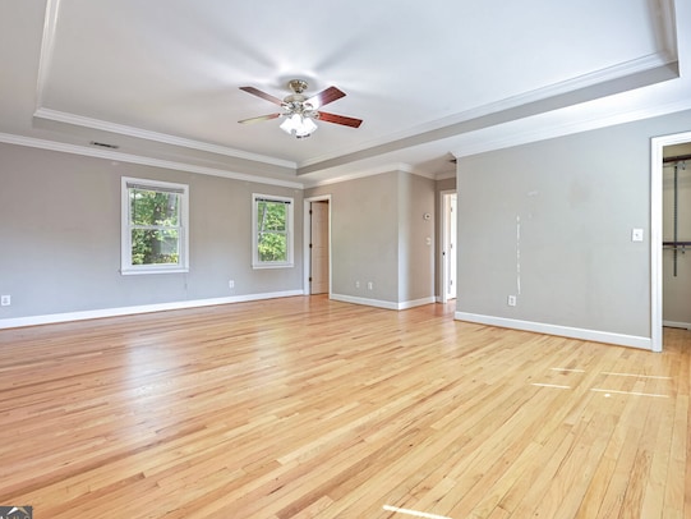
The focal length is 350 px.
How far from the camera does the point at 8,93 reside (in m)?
3.45

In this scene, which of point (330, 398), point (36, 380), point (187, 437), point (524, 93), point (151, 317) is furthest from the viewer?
point (151, 317)

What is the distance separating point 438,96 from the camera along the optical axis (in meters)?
3.71

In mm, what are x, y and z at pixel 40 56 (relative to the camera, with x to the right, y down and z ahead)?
(-2334, -1554, 2794)

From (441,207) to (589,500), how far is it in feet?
18.7

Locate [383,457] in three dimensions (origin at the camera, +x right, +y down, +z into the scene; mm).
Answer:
(197, 990, 1744)

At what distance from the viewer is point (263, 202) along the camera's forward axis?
7.18m

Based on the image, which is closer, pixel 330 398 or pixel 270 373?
pixel 330 398

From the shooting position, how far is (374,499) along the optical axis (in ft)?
4.75

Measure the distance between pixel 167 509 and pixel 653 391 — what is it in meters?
3.15

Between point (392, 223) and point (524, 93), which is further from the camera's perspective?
point (392, 223)

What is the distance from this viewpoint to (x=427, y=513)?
1358 mm

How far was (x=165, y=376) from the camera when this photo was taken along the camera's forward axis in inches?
115

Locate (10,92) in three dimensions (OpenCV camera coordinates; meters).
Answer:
(-3.12, -1.56, 3.42)

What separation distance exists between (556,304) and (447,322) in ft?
4.54

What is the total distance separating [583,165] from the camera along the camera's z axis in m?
3.84

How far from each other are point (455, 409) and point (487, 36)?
275cm

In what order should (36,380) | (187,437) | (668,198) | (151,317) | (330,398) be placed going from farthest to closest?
(151,317), (668,198), (36,380), (330,398), (187,437)

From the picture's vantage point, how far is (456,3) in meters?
2.31

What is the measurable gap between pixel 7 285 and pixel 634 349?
7.49 meters

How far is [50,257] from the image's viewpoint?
16.4 ft

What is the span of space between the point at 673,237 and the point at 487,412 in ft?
13.9

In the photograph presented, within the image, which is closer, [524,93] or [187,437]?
[187,437]
